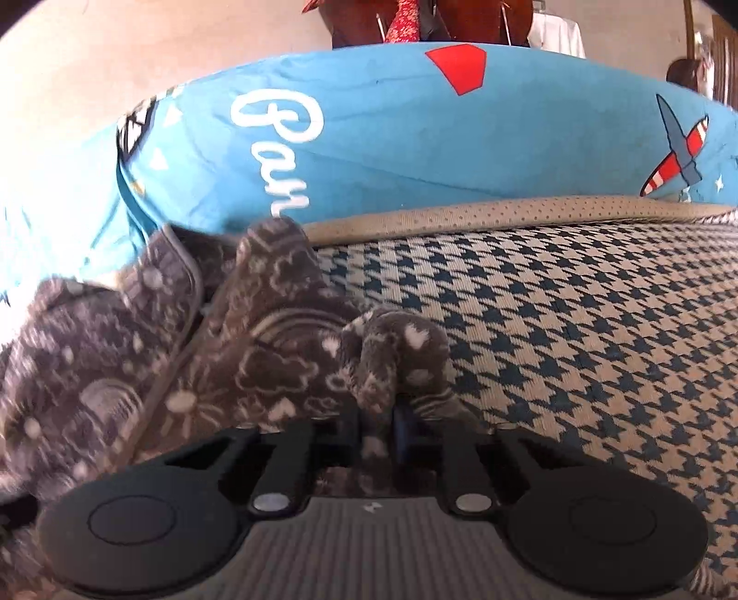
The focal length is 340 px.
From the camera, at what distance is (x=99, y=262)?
296 mm

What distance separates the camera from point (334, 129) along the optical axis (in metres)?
0.261

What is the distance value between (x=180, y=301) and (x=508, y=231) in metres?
0.269

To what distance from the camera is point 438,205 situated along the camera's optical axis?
0.293 meters

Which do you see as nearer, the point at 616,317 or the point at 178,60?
the point at 616,317

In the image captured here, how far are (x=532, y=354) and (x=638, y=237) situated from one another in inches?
8.03

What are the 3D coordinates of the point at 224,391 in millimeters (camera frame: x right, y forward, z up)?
(-79, 170, -38)

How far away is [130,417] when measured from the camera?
0.169 m

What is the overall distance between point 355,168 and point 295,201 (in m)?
0.061

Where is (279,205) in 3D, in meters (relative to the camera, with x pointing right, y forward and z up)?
(-0.084, 0.292, 0.103)

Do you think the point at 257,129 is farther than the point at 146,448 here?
Yes

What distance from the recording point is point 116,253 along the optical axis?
29.4 centimetres

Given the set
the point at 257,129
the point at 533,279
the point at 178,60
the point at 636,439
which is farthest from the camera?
the point at 178,60

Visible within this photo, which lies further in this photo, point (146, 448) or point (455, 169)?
point (455, 169)

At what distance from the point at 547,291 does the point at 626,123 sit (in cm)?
25.0

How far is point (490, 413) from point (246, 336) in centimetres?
13.8

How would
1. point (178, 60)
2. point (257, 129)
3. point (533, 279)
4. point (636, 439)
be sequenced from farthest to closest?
point (178, 60) > point (257, 129) > point (533, 279) > point (636, 439)

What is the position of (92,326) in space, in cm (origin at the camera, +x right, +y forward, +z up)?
(-20.2, 18.8, -0.5)

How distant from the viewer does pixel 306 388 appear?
0.163m

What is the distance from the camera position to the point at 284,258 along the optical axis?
197mm

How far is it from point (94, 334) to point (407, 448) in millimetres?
233

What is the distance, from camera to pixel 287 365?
0.170 m

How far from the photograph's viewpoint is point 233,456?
0.228 feet
